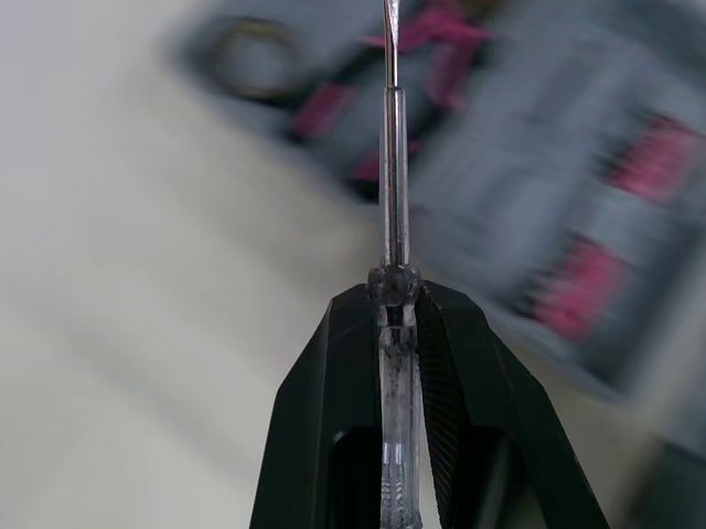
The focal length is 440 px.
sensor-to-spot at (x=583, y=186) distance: 208mm
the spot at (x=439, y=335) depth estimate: 75mm
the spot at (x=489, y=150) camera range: 207mm
